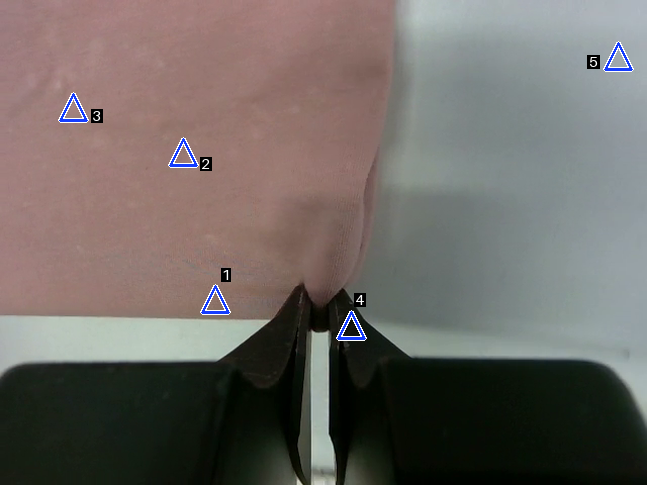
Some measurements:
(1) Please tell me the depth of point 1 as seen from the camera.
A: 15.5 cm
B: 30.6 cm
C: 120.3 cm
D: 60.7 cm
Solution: A
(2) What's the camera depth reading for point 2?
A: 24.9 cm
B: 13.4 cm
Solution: B
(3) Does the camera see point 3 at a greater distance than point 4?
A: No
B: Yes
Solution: B
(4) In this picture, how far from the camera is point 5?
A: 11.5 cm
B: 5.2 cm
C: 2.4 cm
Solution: A
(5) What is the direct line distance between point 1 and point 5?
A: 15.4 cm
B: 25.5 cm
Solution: A
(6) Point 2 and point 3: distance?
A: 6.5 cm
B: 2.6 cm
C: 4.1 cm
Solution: C
